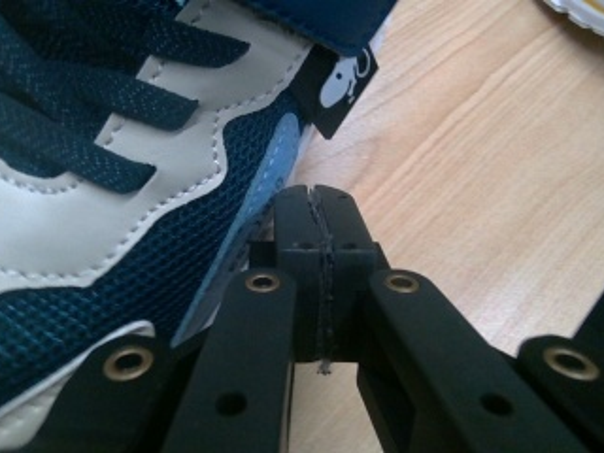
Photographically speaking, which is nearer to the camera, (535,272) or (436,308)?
(436,308)

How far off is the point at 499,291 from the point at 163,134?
4.92 inches

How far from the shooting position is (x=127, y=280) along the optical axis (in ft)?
0.301

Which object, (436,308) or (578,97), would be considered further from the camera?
(578,97)

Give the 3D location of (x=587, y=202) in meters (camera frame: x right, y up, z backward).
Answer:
(0.118, 0.010, -0.173)

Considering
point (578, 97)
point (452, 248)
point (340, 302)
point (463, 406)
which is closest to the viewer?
point (463, 406)

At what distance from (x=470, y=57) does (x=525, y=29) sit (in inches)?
1.57

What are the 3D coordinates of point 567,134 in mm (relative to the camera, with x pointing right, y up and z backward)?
(115, 40, -183)

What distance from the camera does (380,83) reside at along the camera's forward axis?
0.166 metres

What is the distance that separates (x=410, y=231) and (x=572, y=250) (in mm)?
69

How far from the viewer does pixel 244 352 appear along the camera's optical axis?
6.0cm

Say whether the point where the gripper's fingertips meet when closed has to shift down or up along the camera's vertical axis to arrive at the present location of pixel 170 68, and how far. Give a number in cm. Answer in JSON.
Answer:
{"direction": "up", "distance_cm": 3.3}

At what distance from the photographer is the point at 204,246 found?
101mm

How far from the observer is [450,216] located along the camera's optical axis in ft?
0.507

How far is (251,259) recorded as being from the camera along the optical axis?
3.62 inches

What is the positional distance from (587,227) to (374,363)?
13.8 cm

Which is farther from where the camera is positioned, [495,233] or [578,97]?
[578,97]

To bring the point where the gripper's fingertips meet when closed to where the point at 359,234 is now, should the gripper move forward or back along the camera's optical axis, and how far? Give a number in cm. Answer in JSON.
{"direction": "back", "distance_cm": 1.9}

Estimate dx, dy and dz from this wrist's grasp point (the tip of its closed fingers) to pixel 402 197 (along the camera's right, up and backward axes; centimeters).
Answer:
(3.7, 0.6, -4.4)

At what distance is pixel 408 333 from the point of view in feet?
0.212

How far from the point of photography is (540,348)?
2.48 inches

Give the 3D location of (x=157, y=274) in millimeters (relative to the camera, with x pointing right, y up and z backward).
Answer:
(-34, -11, -95)

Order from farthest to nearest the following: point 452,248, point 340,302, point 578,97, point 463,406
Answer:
point 578,97, point 452,248, point 340,302, point 463,406

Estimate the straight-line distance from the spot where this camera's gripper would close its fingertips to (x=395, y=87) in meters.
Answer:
0.088

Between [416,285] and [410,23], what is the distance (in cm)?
14.7

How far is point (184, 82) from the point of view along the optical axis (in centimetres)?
9.7

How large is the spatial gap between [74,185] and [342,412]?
0.097 m
